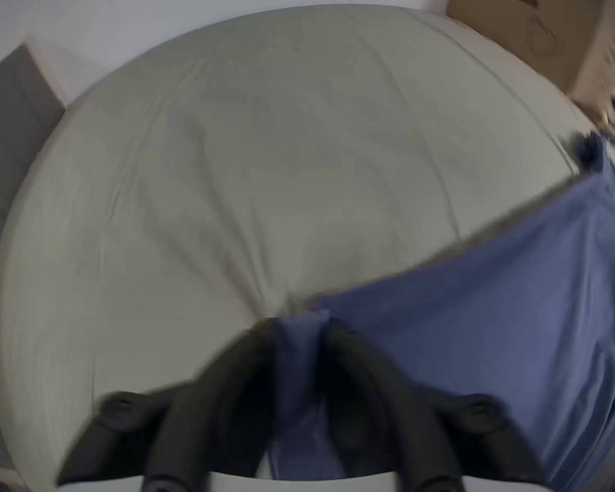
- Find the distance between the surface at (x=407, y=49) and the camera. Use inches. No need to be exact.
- roughly 11 in
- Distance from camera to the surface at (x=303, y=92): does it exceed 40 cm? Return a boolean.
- false
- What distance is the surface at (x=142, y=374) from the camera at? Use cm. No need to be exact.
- roughly 11 cm
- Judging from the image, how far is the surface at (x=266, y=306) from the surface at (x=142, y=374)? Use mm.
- roughly 98 mm
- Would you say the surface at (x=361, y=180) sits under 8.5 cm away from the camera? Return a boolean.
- false
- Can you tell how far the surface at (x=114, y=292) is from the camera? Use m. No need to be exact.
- roughly 0.13 m
